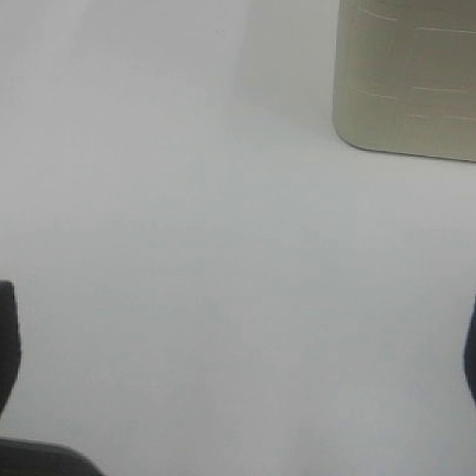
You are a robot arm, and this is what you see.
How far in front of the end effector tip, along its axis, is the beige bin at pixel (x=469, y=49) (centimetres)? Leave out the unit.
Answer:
26.9
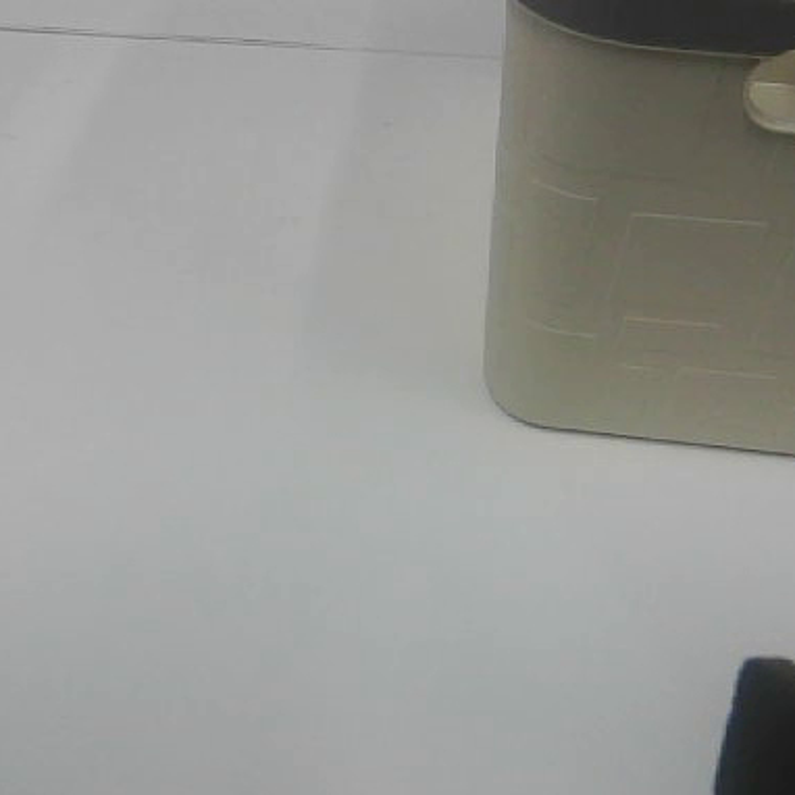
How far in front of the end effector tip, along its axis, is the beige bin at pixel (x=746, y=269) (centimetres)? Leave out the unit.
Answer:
27.1
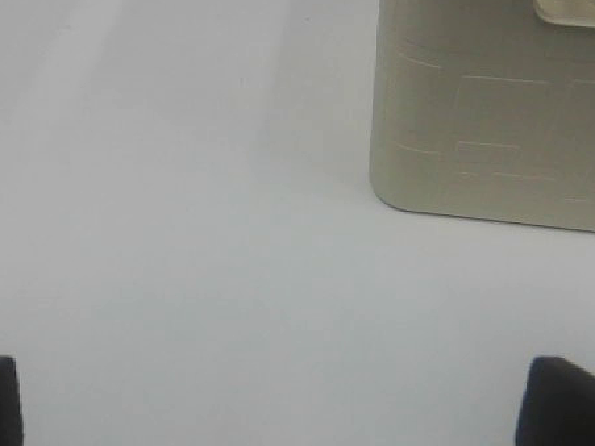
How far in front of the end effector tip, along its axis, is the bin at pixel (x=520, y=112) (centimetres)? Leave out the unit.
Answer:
27.3
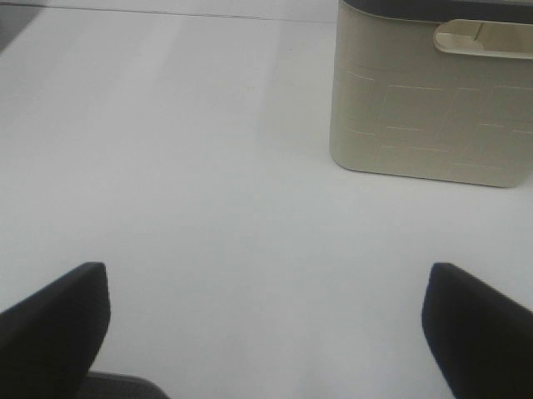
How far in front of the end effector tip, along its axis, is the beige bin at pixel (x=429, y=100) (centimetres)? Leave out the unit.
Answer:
26.8
